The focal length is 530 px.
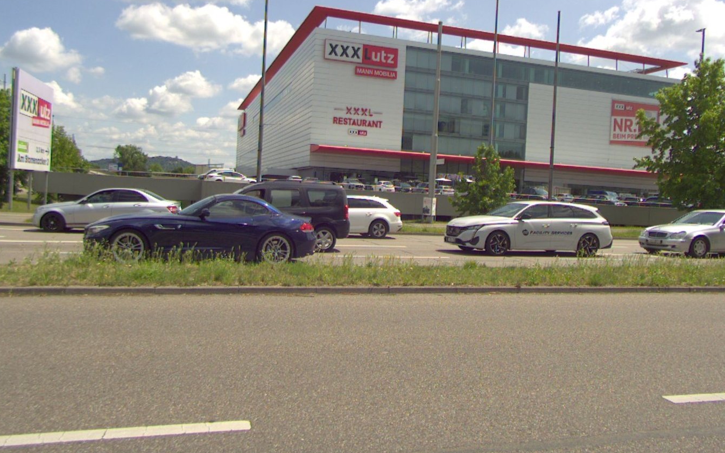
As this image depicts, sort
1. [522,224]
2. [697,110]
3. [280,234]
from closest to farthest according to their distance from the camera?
[280,234]
[522,224]
[697,110]

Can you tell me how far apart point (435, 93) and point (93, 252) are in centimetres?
2173

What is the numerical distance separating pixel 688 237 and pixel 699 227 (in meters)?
0.41

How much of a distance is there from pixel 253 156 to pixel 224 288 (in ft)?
61.8

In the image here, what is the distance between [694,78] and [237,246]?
114 ft

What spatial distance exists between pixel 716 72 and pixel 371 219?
27.4 metres

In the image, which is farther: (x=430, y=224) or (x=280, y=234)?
(x=430, y=224)

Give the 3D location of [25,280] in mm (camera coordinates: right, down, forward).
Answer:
(-4051, 624, 6185)

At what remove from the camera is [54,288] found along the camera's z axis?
602cm

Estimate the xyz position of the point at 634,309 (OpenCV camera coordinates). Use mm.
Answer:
(3486, 1011, 7095)

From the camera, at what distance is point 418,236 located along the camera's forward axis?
1916 cm

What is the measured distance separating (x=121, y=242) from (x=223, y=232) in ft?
5.49

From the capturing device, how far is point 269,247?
9.47m

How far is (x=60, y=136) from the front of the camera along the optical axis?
1887 inches

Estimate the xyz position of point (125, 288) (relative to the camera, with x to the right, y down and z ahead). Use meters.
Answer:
(-2.85, 0.71, 6.25)

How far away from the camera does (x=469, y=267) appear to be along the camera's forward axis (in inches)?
356

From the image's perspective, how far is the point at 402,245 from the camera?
15.5m

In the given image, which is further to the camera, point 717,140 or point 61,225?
point 717,140

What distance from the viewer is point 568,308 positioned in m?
6.81

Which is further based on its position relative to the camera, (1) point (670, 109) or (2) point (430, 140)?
(1) point (670, 109)

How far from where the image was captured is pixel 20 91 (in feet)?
74.8

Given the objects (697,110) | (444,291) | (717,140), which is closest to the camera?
(444,291)

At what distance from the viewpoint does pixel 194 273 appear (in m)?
6.99
